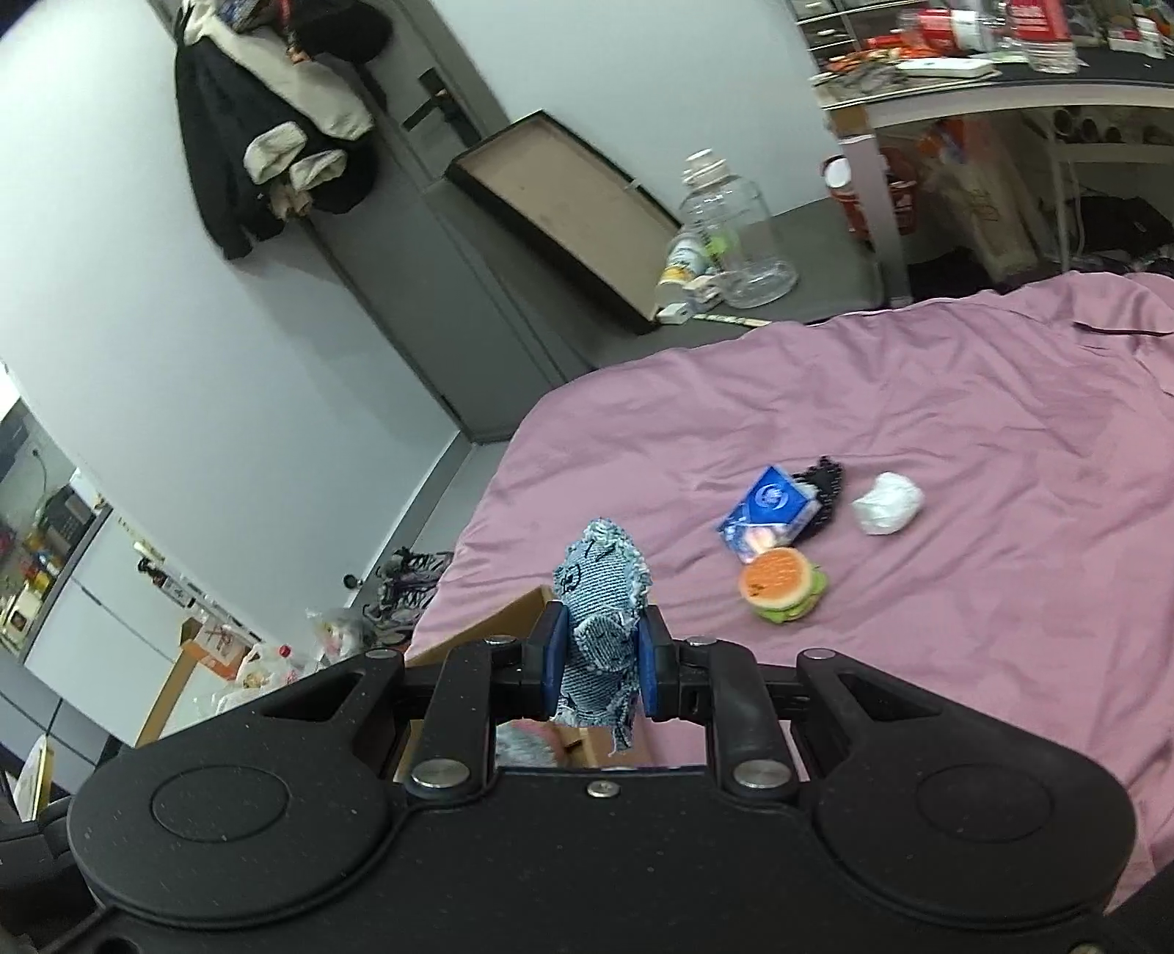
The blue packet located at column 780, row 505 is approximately 7.5 centimetres in width.
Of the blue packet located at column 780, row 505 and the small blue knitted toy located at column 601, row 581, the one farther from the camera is the blue packet.
